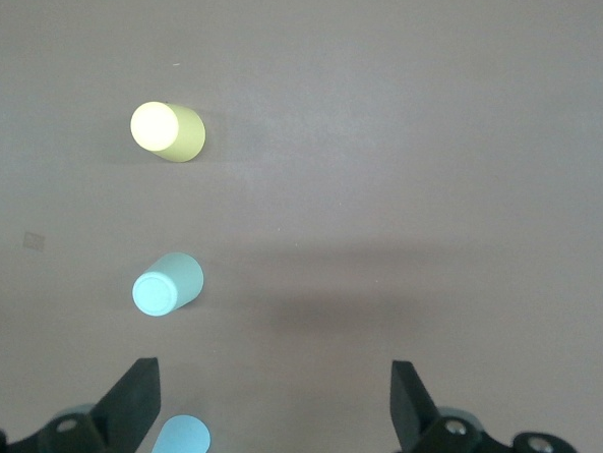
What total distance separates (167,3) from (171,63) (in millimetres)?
77

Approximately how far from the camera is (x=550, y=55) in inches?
19.98

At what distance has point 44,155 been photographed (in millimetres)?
549

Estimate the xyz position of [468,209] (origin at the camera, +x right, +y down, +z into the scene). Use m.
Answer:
(0.228, -0.024, 0.535)

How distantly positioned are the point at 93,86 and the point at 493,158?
55.3 cm

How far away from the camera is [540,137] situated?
52.0 cm

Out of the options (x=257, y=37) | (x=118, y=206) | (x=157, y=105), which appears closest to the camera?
(x=157, y=105)

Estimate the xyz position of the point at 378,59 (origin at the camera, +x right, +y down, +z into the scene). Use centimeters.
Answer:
(10.2, -22.1, 51.7)

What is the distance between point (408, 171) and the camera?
533 millimetres

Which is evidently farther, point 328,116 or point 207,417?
point 207,417

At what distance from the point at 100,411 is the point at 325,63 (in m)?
0.50

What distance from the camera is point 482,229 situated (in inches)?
21.17

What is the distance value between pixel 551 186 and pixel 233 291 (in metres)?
0.46

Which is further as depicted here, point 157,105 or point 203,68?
point 203,68

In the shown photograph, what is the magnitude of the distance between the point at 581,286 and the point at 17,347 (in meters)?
0.82

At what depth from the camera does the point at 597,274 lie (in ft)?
1.77

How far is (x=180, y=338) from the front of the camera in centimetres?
57.4

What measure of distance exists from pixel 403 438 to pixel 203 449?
54.3cm

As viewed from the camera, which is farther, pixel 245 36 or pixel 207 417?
pixel 207 417

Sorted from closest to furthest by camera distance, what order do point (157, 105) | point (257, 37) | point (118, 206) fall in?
point (157, 105)
point (257, 37)
point (118, 206)

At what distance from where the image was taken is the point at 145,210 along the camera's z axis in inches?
21.79

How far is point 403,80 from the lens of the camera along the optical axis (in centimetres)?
51.9

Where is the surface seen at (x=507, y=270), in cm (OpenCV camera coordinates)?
(28.8, 6.1, 54.3)
